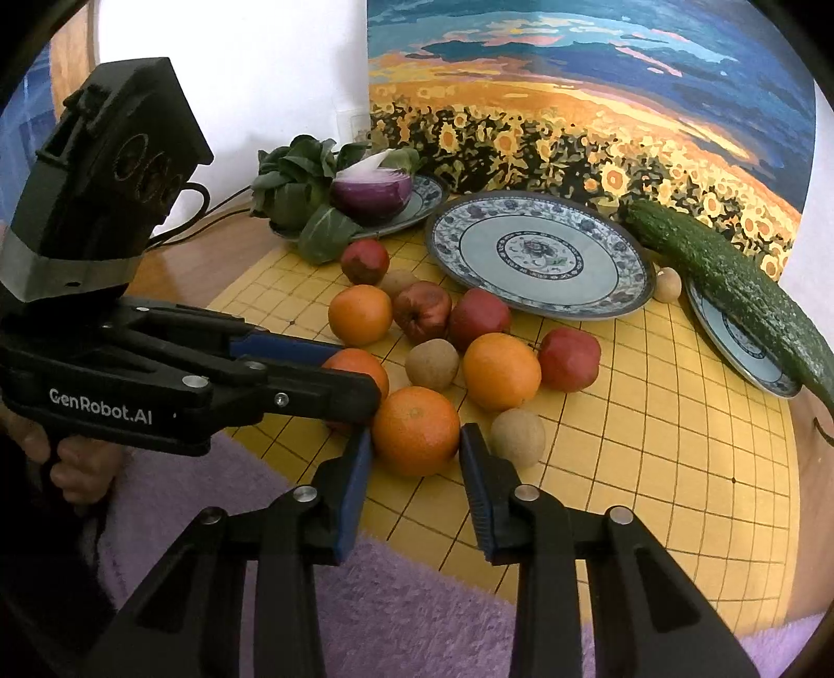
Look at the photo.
With axes x right, y down, z forward, give the vector in centimetres that goes from the camera to the kiwi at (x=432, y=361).
[0.6, 0.5, 14.0]
